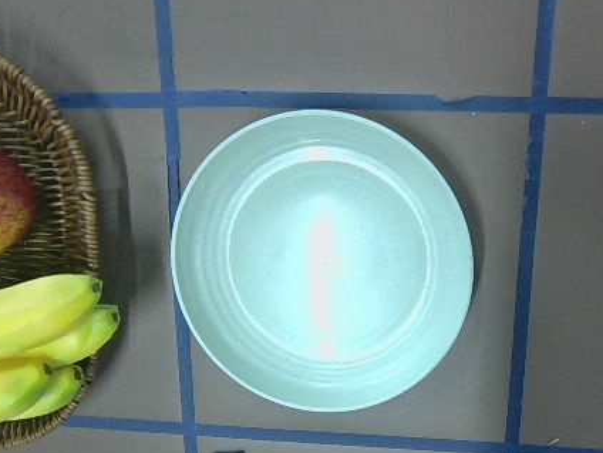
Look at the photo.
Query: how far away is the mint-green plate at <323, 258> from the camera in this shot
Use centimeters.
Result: 44.5cm, roughly.
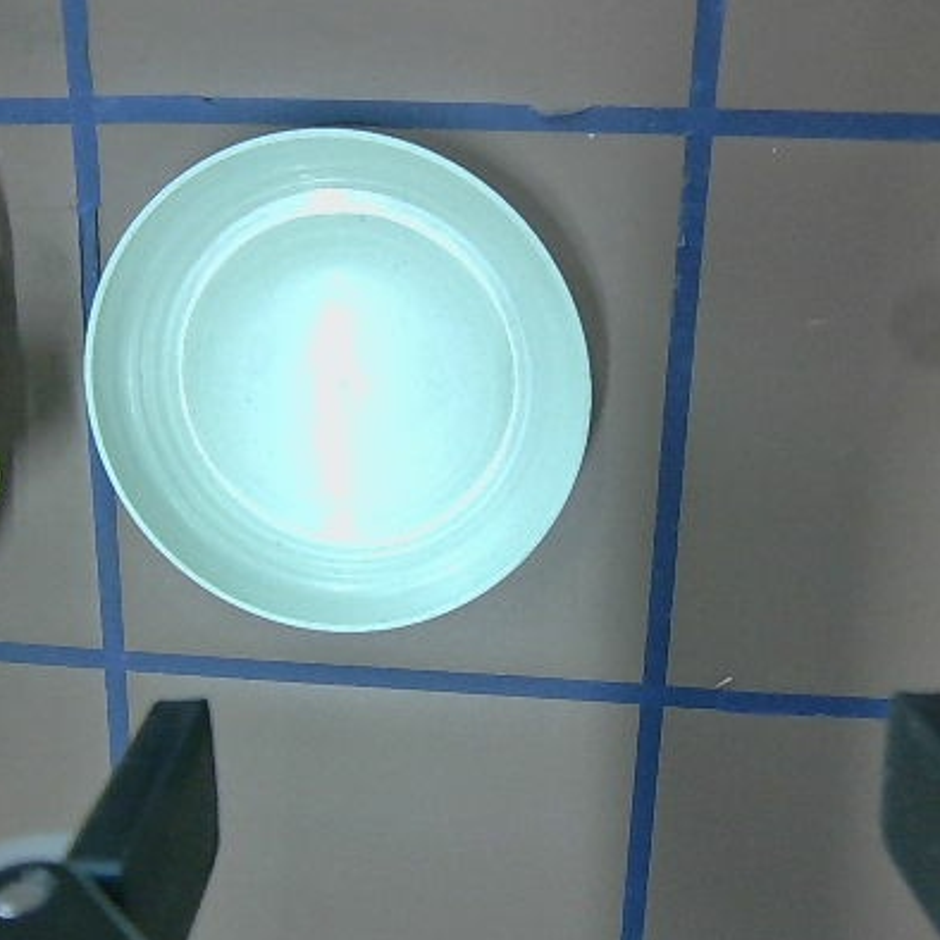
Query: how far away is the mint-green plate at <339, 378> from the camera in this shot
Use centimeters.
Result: 44.7cm, roughly.
